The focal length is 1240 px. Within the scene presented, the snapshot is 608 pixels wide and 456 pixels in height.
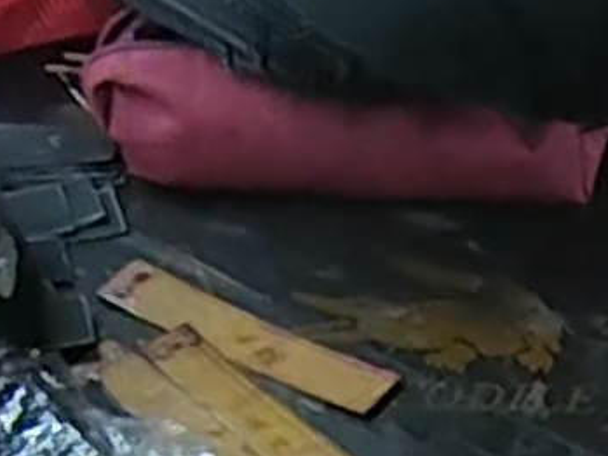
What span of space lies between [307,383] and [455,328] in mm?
66

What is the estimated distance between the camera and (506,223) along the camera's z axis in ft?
1.79

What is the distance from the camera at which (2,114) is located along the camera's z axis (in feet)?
1.99

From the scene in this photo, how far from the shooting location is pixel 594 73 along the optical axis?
0.42m

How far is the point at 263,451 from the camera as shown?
0.46 m

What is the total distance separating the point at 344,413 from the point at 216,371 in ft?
0.18

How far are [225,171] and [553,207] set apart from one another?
146mm

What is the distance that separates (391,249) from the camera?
21.13 inches

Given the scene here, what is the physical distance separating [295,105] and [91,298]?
11.5 cm

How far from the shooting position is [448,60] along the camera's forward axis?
445 millimetres

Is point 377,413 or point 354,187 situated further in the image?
point 354,187

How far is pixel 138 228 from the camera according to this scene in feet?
1.78

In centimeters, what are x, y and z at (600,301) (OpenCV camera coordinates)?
(12.4, 3.1, 51.4)

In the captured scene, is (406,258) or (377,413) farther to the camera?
(406,258)

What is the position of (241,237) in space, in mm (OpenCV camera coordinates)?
(-27, 4, 541)

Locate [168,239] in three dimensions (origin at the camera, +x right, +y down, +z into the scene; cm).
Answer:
(-5.9, 0.5, 54.0)

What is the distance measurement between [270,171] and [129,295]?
7.9cm

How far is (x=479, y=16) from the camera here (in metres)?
0.43

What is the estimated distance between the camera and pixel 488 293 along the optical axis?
1.693ft

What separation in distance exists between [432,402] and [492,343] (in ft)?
0.12
